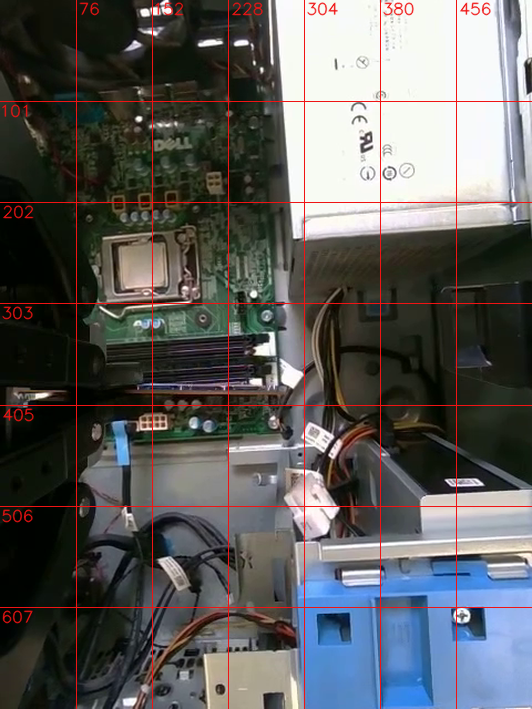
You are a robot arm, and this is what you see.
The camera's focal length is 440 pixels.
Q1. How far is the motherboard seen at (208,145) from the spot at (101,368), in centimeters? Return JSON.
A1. {"result_cm": 23.1}

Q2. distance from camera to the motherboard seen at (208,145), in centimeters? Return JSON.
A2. {"result_cm": 29.9}

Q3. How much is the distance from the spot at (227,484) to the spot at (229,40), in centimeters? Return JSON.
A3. {"result_cm": 29.1}

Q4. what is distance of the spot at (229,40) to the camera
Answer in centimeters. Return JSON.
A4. {"result_cm": 26.5}

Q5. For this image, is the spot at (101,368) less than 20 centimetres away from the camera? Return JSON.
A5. {"result": true}

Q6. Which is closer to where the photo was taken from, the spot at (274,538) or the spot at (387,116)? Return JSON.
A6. {"result": "spot at (387,116)"}

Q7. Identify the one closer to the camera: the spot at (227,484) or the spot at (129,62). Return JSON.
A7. {"result": "spot at (129,62)"}

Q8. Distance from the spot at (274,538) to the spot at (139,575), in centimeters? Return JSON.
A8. {"result_cm": 9.5}

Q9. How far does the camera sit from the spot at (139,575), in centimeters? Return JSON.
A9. {"result_cm": 27.8}

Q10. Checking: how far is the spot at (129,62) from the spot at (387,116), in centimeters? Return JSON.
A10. {"result_cm": 15.9}

